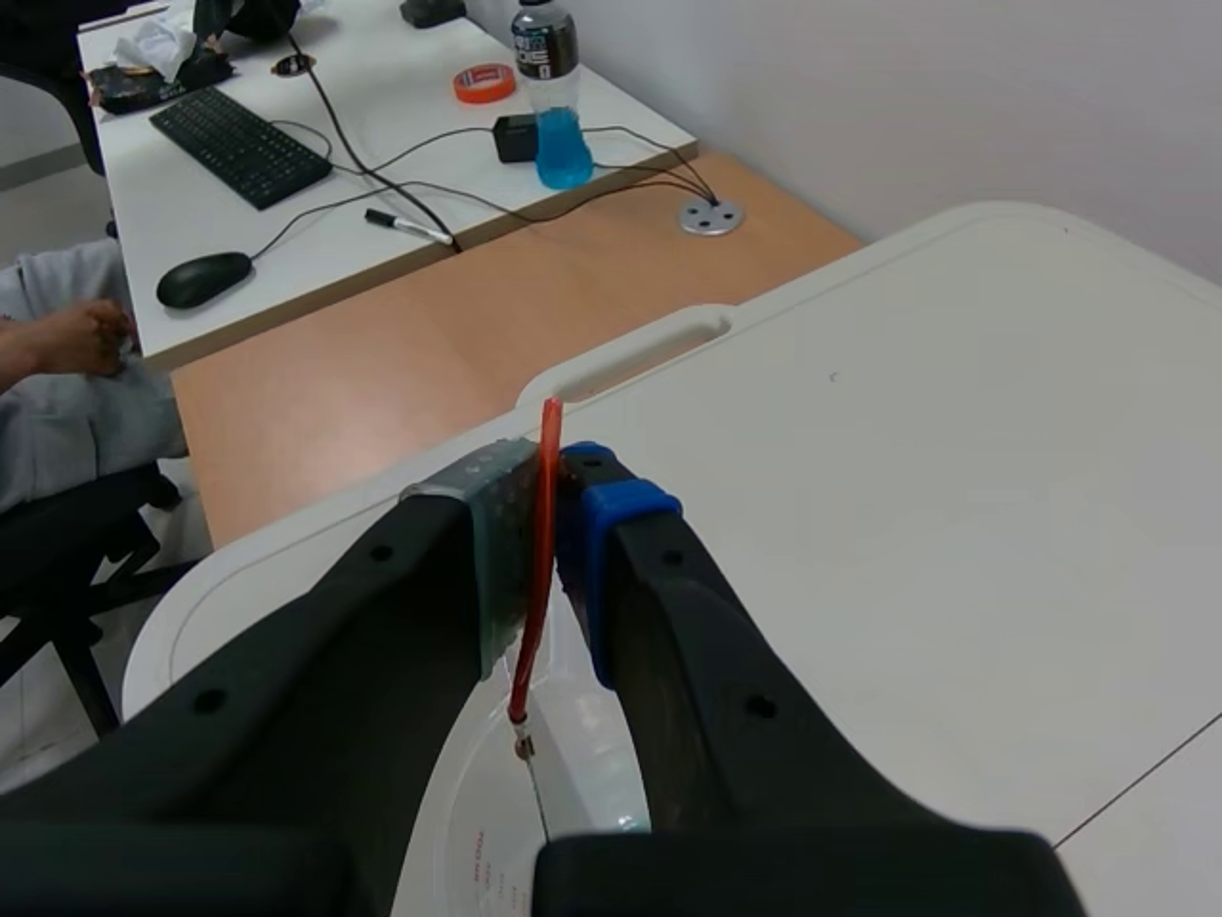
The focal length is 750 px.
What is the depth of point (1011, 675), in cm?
26.9
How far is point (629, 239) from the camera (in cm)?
83.2
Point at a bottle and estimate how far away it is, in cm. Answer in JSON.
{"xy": [545, 33], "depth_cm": 76.5}
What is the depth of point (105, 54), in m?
1.232
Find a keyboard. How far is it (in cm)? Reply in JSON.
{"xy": [222, 134], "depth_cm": 105.1}
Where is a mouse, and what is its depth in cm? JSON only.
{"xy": [188, 285], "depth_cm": 80.7}
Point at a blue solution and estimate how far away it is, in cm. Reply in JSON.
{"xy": [566, 163], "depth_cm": 88.8}
